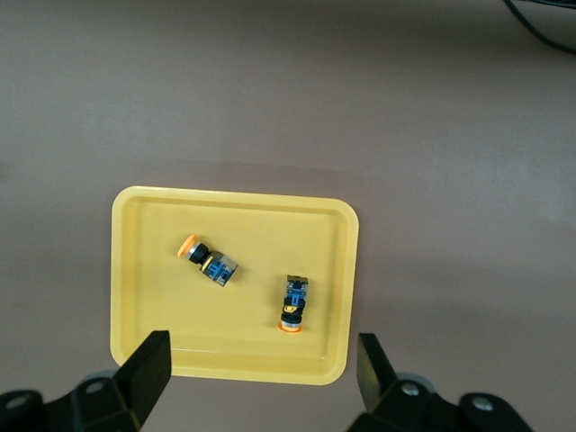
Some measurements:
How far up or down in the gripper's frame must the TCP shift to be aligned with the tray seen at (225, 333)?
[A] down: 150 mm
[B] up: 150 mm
[A] down: 150 mm
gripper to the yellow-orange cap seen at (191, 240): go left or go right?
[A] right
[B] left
[B] left
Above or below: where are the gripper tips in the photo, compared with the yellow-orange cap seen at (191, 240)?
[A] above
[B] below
[B] below
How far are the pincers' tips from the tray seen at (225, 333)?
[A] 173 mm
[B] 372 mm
[B] 372 mm
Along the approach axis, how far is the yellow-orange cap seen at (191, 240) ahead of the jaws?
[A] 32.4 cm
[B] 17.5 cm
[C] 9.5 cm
[A] 32.4 cm
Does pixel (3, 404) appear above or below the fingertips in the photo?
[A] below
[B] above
[A] below
